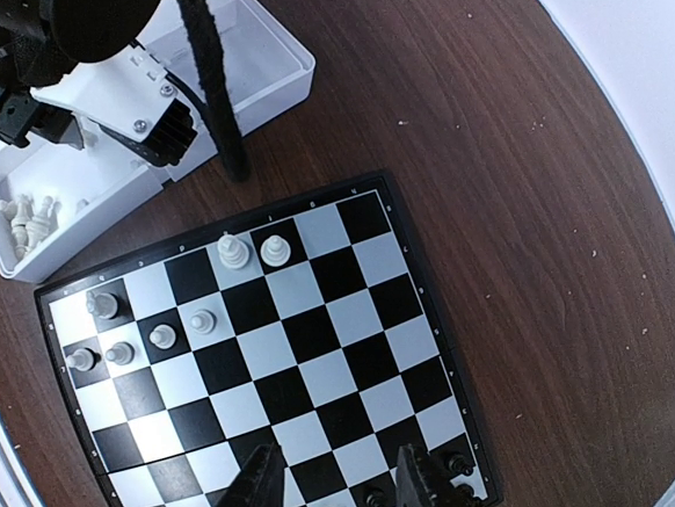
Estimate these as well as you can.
depth at the surface at (529,379):
29.3 cm
true distance the surface at (495,422) to the surface at (529,379):
4.7 cm
the surface at (389,384) camera depth:
25.8 cm
closer to camera (the surface at (510,239) vs the surface at (50,347)):
The surface at (50,347)
est. distance the surface at (50,347) to the surface at (389,384):
24.3 cm
the surface at (45,221) observed depth:
24.1 cm
straight-line distance the surface at (45,221) to the surface at (510,239):
37.5 cm
